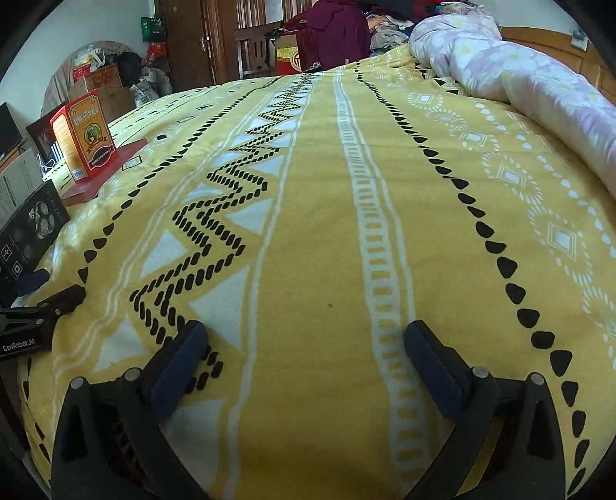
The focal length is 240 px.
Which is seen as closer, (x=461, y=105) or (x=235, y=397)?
(x=235, y=397)

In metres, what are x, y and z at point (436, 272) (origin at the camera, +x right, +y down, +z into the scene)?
(0.071, 0.009, 0.116)

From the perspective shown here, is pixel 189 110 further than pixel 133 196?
Yes

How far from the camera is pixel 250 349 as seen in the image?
0.312ft

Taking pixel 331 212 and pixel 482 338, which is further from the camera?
pixel 331 212

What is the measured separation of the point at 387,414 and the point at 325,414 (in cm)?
2.4

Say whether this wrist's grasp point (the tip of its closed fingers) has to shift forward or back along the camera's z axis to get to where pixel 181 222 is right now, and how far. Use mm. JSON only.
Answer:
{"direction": "forward", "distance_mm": 33}

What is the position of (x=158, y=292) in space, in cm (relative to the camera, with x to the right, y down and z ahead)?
(-8.8, 2.1, 11.9)

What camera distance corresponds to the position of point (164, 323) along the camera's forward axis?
0.344 ft

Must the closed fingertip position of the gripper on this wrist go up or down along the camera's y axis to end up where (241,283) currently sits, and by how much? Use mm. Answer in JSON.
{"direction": "up", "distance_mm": 22}

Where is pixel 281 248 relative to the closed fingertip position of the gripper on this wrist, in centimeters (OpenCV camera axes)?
(-1.6, -4.1, 0.5)

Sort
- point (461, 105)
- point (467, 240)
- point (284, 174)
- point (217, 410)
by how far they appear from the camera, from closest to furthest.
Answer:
point (217, 410)
point (467, 240)
point (284, 174)
point (461, 105)

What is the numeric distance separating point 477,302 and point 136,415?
0.493 ft

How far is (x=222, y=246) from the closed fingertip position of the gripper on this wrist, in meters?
0.070

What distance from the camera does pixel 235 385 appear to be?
83 millimetres

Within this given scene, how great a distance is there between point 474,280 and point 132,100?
2.313 meters

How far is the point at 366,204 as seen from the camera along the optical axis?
0.522 ft

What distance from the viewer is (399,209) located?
0.153 meters

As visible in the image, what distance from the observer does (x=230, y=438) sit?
0.066 m

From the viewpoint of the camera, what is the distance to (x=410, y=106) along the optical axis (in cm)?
34.9

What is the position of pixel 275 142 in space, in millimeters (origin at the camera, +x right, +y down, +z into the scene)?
(-38, -137, 261)

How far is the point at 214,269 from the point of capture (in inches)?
5.04

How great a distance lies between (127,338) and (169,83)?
2.979m

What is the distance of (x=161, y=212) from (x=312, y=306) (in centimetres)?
15.7

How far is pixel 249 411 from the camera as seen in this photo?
0.244 ft

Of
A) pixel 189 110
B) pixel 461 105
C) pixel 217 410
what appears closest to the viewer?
pixel 217 410

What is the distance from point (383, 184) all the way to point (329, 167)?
5.3cm
